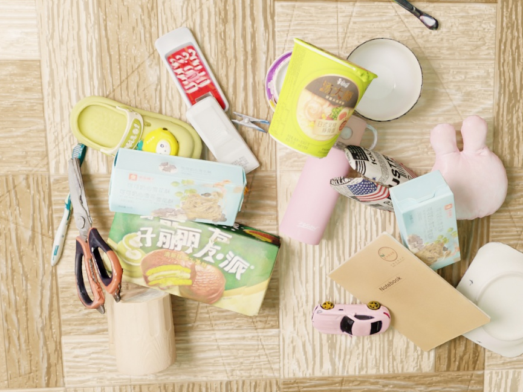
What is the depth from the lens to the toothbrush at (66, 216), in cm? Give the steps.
Edge pixels: (81, 143), (52, 265)
Actual span across the view ≈ 18.5 cm
Apparent span = sqrt((81 - 52)^2 + (265 - 143)^2) = 125 px
Focal length ≈ 550 px
Depth = focal length * actual span / apparent span = 550 * 18.5 / 125 = 81.4 cm
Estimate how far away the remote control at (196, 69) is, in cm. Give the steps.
Edge pixels: (180, 27), (225, 111)
Actual span across the view ≈ 13.8 cm
Apparent span = sqrt((225 - 180)^2 + (111 - 27)^2) = 95 px
Depth = focal length * actual span / apparent span = 550 * 13.8 / 95 = 79.9 cm
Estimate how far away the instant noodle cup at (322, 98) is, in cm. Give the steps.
Edge pixels: (334, 55), (292, 149)
Actual span across the view ≈ 12.8 cm
Apparent span = sqrt((334 - 292)^2 + (149 - 55)^2) = 103 px
Depth = focal length * actual span / apparent span = 550 * 12.8 / 103 = 68.3 cm
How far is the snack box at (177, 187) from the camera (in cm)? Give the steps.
Edge pixels: (110, 178), (243, 198)
Actual span across the view ≈ 18.5 cm
Apparent span = sqrt((243 - 110)^2 + (198 - 178)^2) = 134 px
Depth = focal length * actual span / apparent span = 550 * 18.5 / 134 = 75.9 cm
